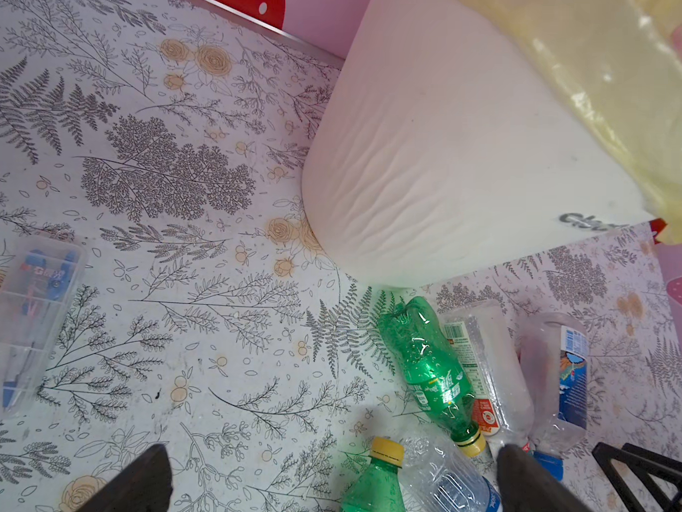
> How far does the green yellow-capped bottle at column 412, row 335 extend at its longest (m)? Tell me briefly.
0.167 metres end to end.
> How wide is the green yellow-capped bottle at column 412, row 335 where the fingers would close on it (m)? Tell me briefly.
Around 0.055 metres across.
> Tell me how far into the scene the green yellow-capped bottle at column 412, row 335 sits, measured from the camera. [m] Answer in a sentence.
It's about 0.341 metres away.
